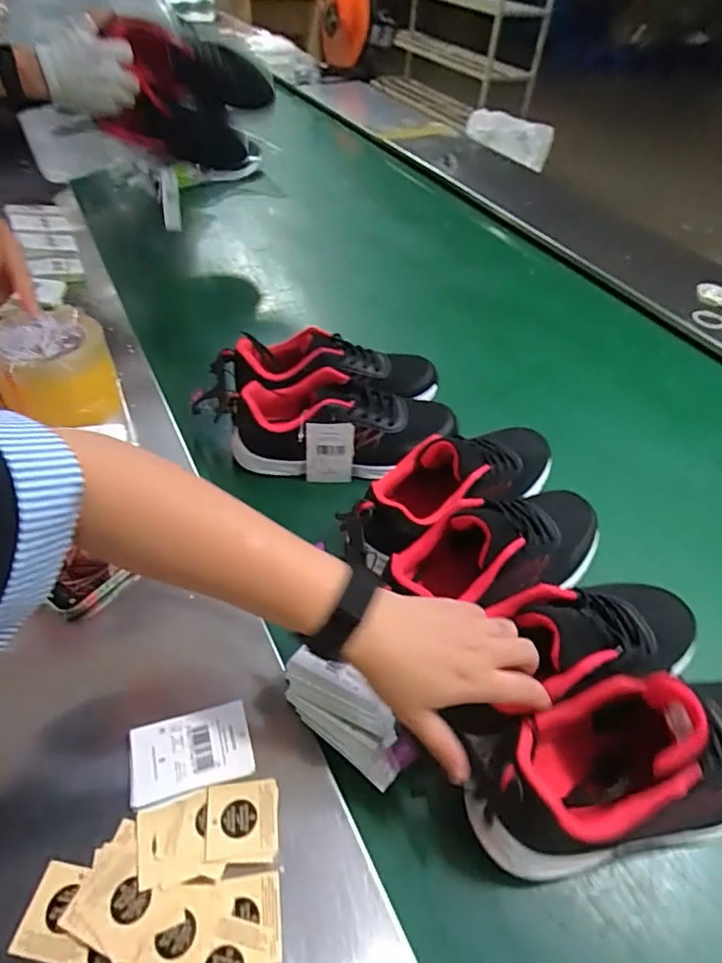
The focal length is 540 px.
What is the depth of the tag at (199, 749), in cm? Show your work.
Edges: (130, 771), (250, 737)
True span across the view: about 8.9 cm
Span in the image = sqrt((250 - 130)^2 + (771 - 737)^2) = 125 px
Depth = focal length * true span / span in the image = 540 * 8.9 / 125 = 38.4 cm
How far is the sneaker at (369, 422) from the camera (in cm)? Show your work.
Edges: (233, 405), (456, 432)
True span across the view: about 25.0 cm
Span in the image = sqrt((456 - 233)^2 + (432 - 405)^2) = 225 px
Depth = focal length * true span / span in the image = 540 * 25.0 / 225 = 60.0 cm
